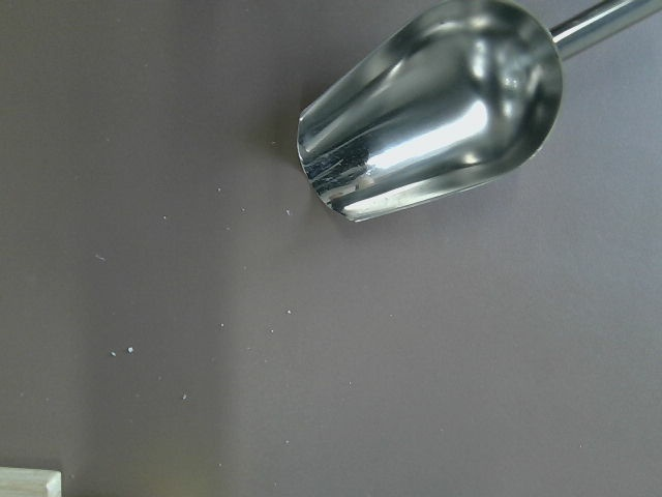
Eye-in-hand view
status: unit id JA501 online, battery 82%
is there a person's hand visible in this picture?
no, there's no hand visible in the picture.
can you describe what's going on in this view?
a shiny metal scoop lies on a plain dark grey surface, with its handle running off toward the top right. small pale crumbs or specks are scattered across the surface. a light-coloured, straight-edged object pokes in at the bottom left corner.
How far away does the metal scoop @ (434, 105) sit from the point where this was shot?
27.0 centimetres
Please estimate how far the metal scoop @ (434, 105) lies from the spot at (564, 345).
18.0 centimetres
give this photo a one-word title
scoop
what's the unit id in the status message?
the unit id is JA501.
